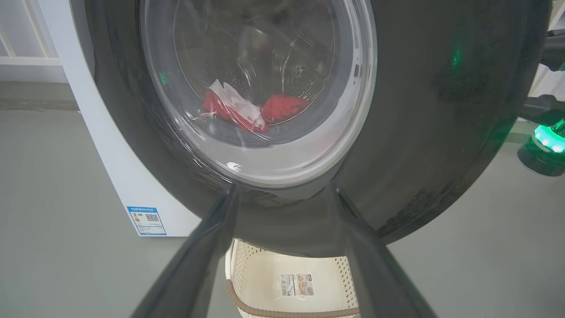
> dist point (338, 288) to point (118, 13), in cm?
64.1 centimetres
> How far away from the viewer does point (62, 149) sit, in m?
0.821 metres
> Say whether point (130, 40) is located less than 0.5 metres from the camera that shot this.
yes
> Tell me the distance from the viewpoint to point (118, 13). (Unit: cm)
25.8 centimetres
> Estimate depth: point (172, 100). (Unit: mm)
359 millimetres
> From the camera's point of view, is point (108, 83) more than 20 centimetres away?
yes
